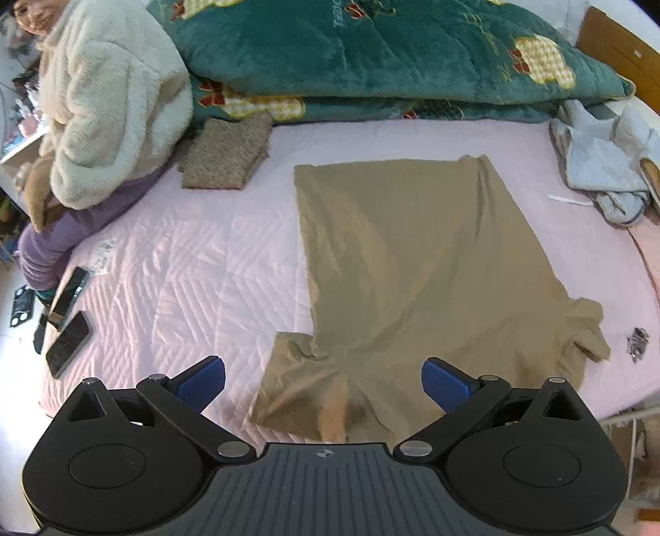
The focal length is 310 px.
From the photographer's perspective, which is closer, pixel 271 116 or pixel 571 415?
pixel 571 415

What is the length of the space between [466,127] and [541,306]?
0.533 m

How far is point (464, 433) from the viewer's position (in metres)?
0.065

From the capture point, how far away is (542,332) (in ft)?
1.436

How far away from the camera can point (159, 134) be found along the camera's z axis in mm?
583

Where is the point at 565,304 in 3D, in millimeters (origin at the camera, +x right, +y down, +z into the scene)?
(446, 35, 450)

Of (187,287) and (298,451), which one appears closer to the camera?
(298,451)

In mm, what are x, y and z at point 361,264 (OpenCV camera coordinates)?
(60, -36, 520)

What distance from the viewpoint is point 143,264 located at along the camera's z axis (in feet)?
1.850

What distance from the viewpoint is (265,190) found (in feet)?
2.071

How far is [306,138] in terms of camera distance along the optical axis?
70.3 cm

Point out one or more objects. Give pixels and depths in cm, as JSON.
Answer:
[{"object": "tan T-shirt", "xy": [404, 256], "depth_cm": 51.8}, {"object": "folded speckled garment", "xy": [227, 157], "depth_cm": 62.7}, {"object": "white fleece jacket", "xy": [107, 107], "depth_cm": 41.3}, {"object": "pink quilted bed", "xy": [173, 268], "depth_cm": 55.4}]

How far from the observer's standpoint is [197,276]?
54.1 cm

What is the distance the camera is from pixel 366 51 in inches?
22.62

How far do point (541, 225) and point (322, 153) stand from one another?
52.2 centimetres

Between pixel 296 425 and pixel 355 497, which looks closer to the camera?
pixel 355 497

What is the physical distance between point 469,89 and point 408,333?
2.137ft

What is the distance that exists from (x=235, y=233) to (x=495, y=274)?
0.492 meters
